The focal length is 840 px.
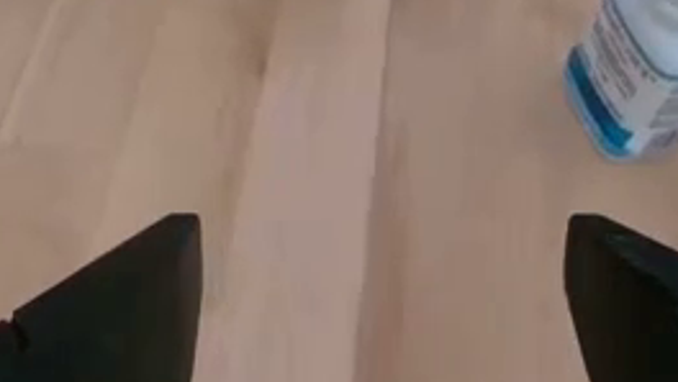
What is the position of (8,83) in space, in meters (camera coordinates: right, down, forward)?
(-0.126, -0.041, 0.312)

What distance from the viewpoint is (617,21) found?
0.28m

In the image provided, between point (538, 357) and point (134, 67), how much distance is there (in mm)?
182

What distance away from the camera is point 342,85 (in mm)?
324

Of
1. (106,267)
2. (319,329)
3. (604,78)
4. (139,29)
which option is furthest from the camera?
(139,29)

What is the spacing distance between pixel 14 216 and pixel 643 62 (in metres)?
0.22

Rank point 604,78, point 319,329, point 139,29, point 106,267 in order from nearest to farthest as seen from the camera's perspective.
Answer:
point 106,267 < point 319,329 < point 604,78 < point 139,29

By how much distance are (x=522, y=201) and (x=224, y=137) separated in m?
0.11

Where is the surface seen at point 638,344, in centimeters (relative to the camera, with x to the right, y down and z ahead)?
(3.1, 1.6, 9.0)

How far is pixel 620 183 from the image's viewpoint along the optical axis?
312 millimetres

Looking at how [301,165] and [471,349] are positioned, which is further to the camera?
[301,165]

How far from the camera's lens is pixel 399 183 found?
0.30 meters

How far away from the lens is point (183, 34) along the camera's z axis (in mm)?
331

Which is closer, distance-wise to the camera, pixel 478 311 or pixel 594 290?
pixel 594 290

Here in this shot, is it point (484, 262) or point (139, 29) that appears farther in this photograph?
point (139, 29)

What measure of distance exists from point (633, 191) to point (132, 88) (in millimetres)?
192

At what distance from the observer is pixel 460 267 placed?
0.29 m

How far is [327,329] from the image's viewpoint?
275 millimetres

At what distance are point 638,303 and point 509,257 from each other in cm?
20.6

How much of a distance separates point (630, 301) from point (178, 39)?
26.7cm

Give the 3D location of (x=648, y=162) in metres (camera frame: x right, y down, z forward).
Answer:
(0.117, -0.011, 0.317)

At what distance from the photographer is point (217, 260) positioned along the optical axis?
28.4 centimetres

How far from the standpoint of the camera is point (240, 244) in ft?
0.94
